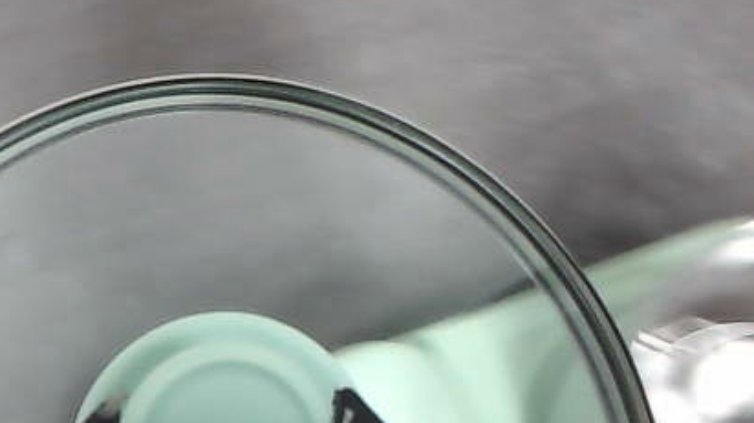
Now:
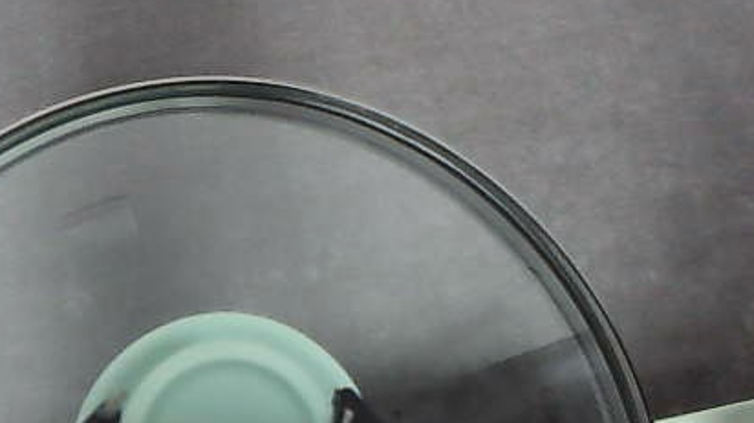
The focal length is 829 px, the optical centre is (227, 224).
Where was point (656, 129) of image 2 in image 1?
[477, 25]
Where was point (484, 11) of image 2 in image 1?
out of view
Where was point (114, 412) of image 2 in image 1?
on the gripper
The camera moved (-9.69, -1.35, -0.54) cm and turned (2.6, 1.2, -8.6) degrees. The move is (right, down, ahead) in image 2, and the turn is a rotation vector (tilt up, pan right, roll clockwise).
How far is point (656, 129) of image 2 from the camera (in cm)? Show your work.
Match in image 1: (477, 25)
Lens distortion: small
Corrected for the turn = (477, 25) rotated by (-2.6, -1.2, 8.6) degrees = (480, 103)
Shift in x = 480 - 656 = -176 px
Pixels from centre = 480 - 227 = 253 px
Depth = (focal length * move right - pixels from centre * move ahead) / shift = (829 * (-9.69) - 253 * (-0.54)) / (-176) = (-8033.01 - (-136.62)) / (-176) = -7896.39 / (-176) = 44.9 cm
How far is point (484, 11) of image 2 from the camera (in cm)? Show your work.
Match in image 1: out of view, so can't triangulate
Depth by eye: about 48.1 cm
